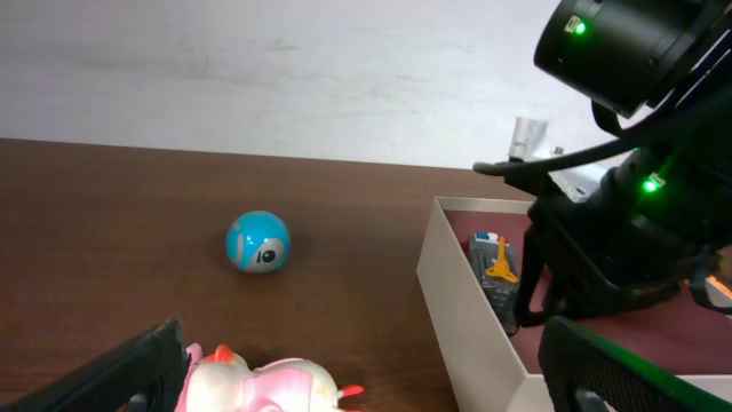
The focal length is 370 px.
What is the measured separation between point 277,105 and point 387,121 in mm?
174

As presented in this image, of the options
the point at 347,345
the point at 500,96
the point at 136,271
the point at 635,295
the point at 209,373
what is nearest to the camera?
the point at 635,295

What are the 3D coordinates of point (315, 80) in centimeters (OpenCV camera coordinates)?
(-7.8, -18.9, 55.5)

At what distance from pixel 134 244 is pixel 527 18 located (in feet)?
1.959

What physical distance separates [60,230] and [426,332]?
0.384 meters

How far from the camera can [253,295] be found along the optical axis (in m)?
0.338

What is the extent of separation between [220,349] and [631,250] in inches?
9.59

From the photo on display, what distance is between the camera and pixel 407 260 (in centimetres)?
41.4

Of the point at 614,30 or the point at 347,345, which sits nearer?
the point at 614,30

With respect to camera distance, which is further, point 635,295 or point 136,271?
point 136,271

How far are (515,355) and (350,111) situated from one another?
45.8 cm

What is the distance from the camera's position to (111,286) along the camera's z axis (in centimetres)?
32.5

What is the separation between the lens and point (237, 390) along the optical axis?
0.209m

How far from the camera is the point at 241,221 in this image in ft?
1.116

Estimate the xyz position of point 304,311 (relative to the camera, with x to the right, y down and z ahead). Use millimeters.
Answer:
(-55, 93, 329)

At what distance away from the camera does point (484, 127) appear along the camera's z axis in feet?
2.056

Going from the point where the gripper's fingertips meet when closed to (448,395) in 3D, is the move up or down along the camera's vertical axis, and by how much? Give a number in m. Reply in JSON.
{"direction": "down", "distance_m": 0.107}

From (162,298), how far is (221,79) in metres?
0.345

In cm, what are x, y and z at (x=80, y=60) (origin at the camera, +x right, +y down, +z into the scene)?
(-39.2, -20.1, 50.2)

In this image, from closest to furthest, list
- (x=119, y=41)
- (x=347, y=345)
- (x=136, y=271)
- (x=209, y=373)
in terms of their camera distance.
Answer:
(x=209, y=373) < (x=347, y=345) < (x=136, y=271) < (x=119, y=41)

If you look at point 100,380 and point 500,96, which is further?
point 500,96

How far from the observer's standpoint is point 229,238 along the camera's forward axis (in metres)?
0.342

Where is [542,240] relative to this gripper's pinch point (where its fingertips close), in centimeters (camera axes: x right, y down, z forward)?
(10.6, -1.4, 12.5)

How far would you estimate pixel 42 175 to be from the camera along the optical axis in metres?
0.467

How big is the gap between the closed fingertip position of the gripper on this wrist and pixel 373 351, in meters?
0.222

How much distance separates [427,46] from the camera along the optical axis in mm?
550

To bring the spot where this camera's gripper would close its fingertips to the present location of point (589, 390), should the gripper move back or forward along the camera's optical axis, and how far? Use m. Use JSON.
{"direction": "back", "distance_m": 0.018}
